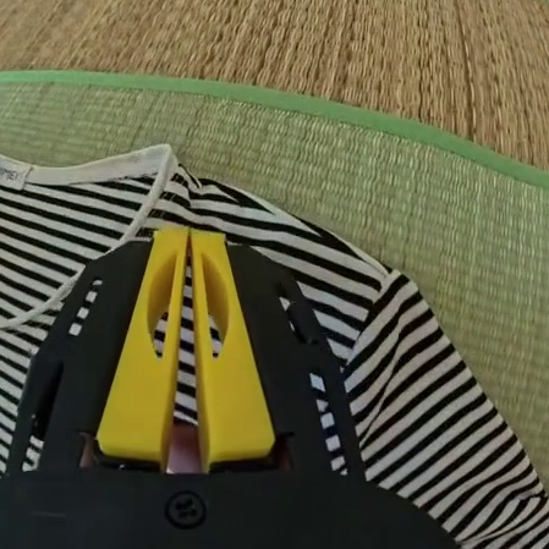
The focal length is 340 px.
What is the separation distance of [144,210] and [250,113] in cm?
9.2

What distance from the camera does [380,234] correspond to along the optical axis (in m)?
0.184

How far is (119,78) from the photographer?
213 mm

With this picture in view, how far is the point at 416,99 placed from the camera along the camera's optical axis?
0.205 meters

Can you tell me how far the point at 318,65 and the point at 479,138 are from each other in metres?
0.118

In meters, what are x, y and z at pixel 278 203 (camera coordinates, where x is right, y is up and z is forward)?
(0.003, 0.039, 0.188)

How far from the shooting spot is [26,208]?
0.610 feet

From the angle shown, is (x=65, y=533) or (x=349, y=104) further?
(x=349, y=104)

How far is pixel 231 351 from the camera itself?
7.9 cm

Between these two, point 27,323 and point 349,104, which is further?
point 349,104

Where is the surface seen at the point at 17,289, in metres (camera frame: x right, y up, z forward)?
(-0.158, -0.012, 0.173)

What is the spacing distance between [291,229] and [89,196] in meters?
0.124

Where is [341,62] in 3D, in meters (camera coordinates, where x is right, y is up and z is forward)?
(0.054, 0.142, 0.212)

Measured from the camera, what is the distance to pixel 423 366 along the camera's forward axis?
163 mm

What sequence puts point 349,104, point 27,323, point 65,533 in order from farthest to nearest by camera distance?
point 349,104, point 27,323, point 65,533

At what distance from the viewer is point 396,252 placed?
18.1cm

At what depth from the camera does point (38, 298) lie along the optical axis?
171 mm

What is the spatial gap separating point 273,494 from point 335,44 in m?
0.262

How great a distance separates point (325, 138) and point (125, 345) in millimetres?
171

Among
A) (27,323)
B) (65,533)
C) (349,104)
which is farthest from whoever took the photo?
(349,104)

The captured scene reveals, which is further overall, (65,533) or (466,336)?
(466,336)

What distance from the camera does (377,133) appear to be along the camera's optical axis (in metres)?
0.197

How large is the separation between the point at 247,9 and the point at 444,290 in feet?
0.813
